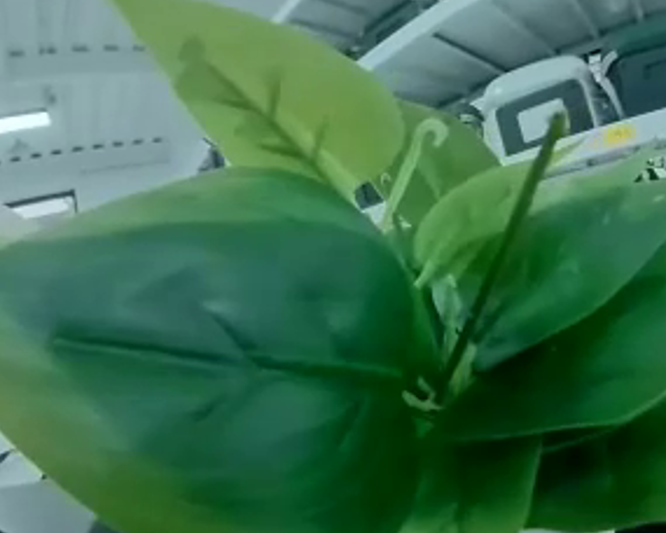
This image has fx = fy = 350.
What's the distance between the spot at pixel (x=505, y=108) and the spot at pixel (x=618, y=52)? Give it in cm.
Just about 30.4 centimetres.
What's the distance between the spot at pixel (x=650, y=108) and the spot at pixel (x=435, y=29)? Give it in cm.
Just about 55.2 centimetres.
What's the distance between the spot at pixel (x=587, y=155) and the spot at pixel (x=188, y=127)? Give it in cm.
Just about 427.3 centimetres.
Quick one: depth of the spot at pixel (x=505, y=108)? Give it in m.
Approximately 0.775 metres.
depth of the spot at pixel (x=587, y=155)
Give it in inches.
The depth is 21.1 inches.
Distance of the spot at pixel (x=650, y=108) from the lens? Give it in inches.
Approximately 19.5 inches.
